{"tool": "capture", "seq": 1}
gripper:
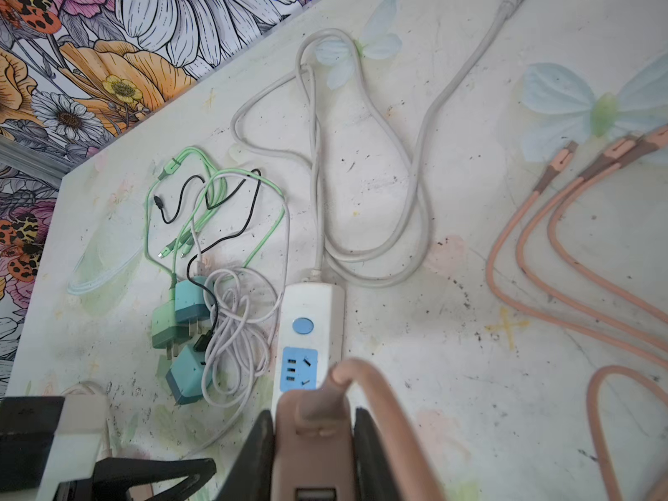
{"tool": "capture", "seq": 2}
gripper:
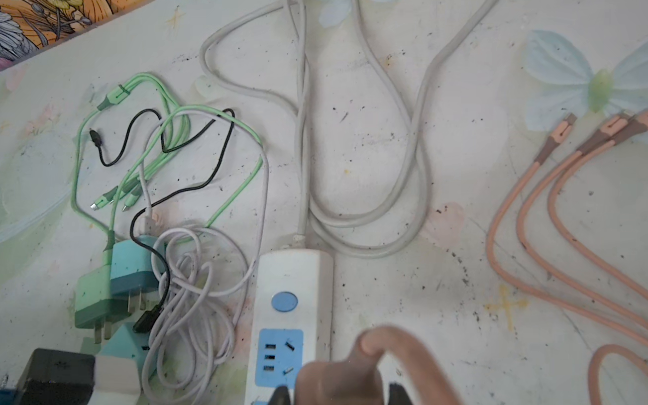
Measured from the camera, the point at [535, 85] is 244 mm away.
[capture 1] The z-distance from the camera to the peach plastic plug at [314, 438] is 74 mm.
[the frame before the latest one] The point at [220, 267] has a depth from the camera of 337 mm.
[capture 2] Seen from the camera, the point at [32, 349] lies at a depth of 358 mm.
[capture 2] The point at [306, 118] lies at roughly 309 mm from the camera.
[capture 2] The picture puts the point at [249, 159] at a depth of 329 mm.
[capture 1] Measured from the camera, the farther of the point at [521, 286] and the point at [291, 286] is the point at [291, 286].
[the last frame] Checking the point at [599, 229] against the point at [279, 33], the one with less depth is the point at [599, 229].
